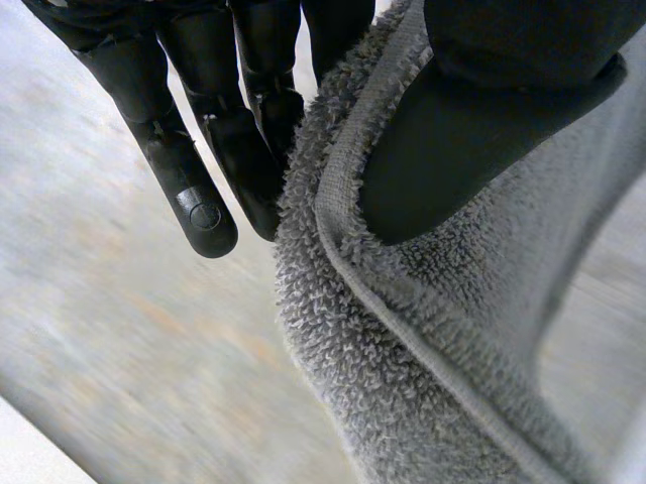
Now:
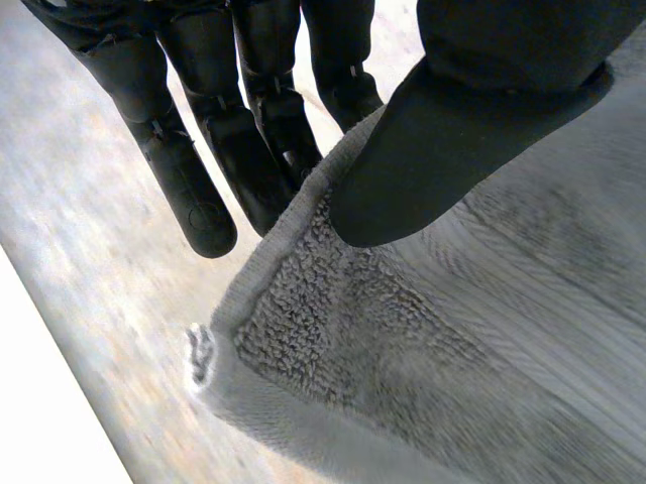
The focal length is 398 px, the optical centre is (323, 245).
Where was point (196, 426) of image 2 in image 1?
[140, 410]
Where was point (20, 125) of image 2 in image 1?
out of view
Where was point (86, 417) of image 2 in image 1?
[29, 434]
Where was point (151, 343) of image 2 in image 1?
[77, 348]
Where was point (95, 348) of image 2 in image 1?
[21, 368]
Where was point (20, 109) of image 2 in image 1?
out of view
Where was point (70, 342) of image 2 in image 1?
out of view
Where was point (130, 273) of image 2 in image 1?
[38, 288]
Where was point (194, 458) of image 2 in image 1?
[145, 439]
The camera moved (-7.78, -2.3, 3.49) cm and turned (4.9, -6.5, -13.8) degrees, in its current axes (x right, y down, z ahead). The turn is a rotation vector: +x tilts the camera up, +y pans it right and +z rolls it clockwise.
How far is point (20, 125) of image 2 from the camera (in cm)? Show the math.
In image 1: out of view, so can't triangulate
Estimated depth ≈ 72.8 cm
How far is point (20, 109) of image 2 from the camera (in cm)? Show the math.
In image 1: out of view, so can't triangulate
Estimated depth ≈ 74.1 cm
